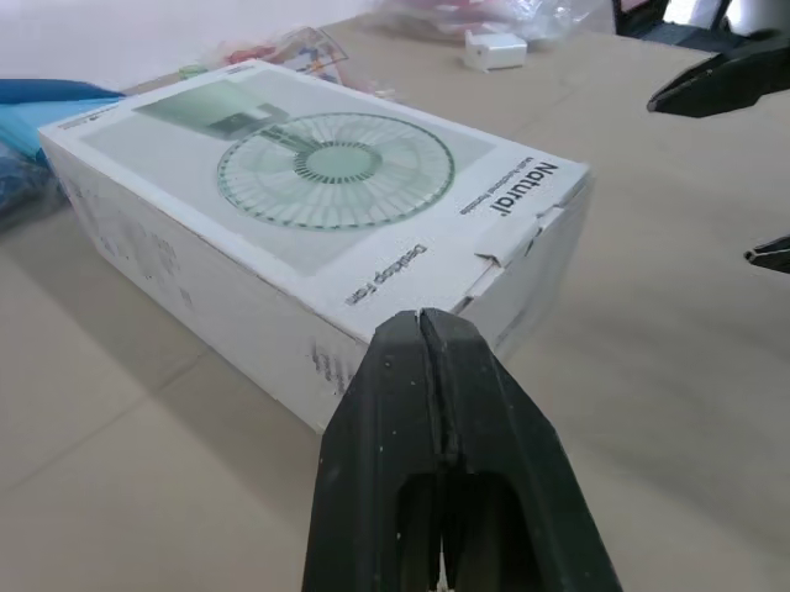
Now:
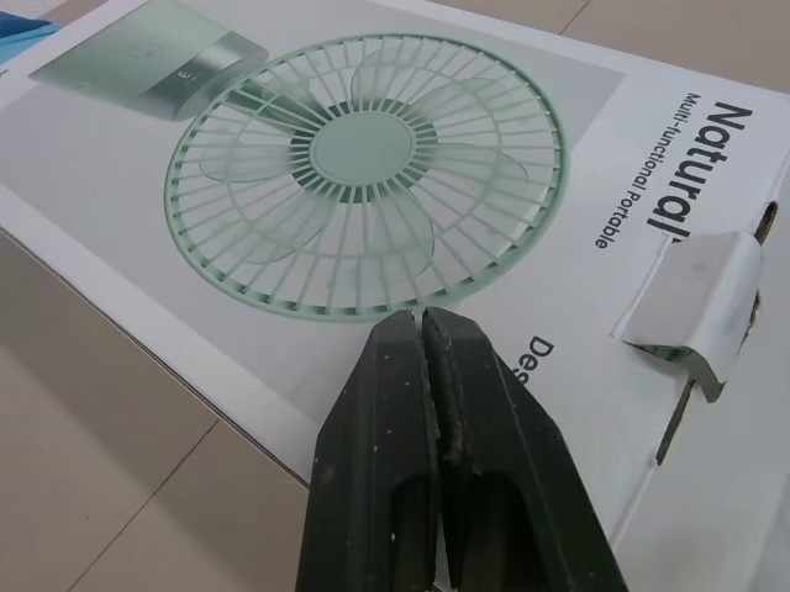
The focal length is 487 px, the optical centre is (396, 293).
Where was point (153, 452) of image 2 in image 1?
[154, 362]
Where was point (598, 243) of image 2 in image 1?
[461, 212]
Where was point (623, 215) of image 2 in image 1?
[478, 202]
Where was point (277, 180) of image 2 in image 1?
[284, 172]
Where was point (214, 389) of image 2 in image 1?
[234, 249]
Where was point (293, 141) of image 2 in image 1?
[297, 155]
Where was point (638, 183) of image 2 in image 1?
[490, 190]
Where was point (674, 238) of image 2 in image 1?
[502, 213]
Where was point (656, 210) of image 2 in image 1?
[496, 202]
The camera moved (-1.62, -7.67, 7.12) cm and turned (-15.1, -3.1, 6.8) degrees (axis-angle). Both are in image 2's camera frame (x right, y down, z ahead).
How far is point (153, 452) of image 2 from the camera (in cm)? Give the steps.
Same point in image 1: (154, 362)
Lens distortion: small
With the camera's turn undone = (154, 362) rotated by (15.1, 3.1, -6.8) degrees = (190, 259)
Shift in y = 259 - 452 = -193 px
Pixels from centre = 259 - 293 = -34 px
Depth = (focal length · move down - pixels from centre · move ahead) / shift = (487 · (-7.67) - (-34) · 7.12) / (-193) = (-3735.29 - (-242.08)) / (-193) = -3493.21 / (-193) = 18.1 cm
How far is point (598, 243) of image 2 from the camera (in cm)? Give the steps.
Same point in image 1: (461, 212)
Lens distortion: small
With the camera's turn undone = (461, 212) rotated by (15.1, 3.1, -6.8) degrees = (476, 60)
Shift in y = 60 - 243 = -183 px
Pixels from centre = 60 - 293 = -233 px
Depth = (focal length · move down - pixels from centre · move ahead) / shift = (487 · (-7.67) - (-233) · 7.12) / (-183) = (-3735.29 - (-1658.96)) / (-183) = -2076.33 / (-183) = 11.3 cm
